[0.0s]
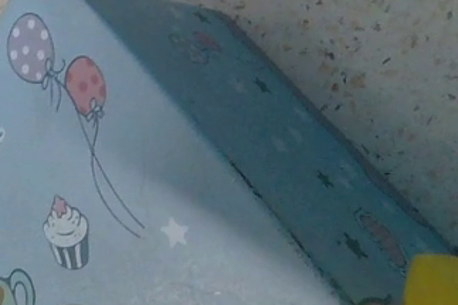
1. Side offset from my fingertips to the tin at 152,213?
left 0.008 meters
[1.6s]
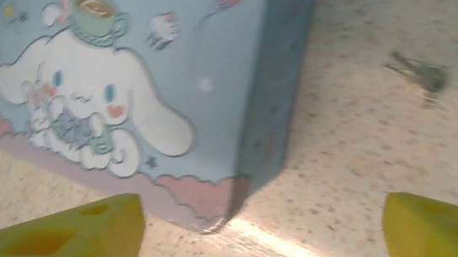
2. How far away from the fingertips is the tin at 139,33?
0.089 meters
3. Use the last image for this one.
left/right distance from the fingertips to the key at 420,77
right 0.081 meters
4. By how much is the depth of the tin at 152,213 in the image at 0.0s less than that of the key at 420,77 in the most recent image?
0.053 meters
